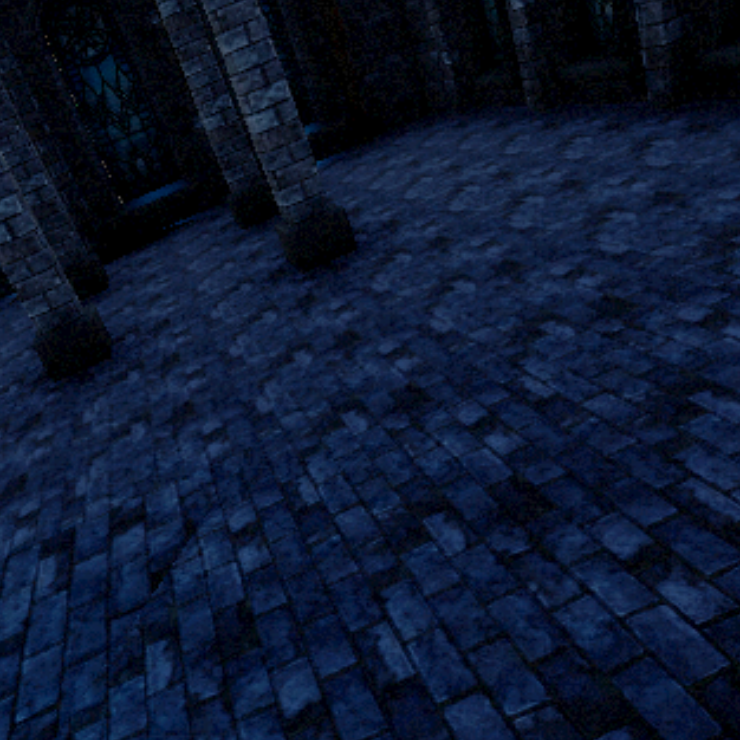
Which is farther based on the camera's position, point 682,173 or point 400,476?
point 682,173

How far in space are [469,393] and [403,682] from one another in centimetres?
229

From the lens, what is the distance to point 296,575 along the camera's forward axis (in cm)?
368

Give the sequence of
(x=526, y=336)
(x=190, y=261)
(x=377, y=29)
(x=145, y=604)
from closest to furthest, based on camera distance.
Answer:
1. (x=145, y=604)
2. (x=526, y=336)
3. (x=190, y=261)
4. (x=377, y=29)

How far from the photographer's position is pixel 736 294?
492cm

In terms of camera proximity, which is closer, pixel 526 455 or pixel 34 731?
pixel 34 731

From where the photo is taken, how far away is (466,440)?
434cm

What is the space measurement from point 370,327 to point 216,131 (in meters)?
6.73

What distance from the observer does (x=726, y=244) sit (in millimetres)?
5631

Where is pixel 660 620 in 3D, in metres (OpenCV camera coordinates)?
(1.04, 0.93, 2.80)

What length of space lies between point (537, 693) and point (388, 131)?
594 inches

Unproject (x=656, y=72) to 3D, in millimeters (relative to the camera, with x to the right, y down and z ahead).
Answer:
(3300, -3445, 9689)

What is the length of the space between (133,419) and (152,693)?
348 centimetres

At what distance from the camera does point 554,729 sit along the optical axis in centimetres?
251

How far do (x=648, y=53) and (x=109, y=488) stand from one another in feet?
26.7

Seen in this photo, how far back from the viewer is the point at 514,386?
475 cm

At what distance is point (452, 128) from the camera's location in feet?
45.7

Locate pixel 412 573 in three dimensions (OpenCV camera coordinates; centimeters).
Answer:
(18, 95, 344)

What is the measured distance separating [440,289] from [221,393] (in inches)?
82.8

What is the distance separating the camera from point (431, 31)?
15.1 m

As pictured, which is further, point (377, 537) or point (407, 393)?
point (407, 393)

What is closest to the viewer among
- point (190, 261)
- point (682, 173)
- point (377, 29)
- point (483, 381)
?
point (483, 381)

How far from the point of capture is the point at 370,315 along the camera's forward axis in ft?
22.1
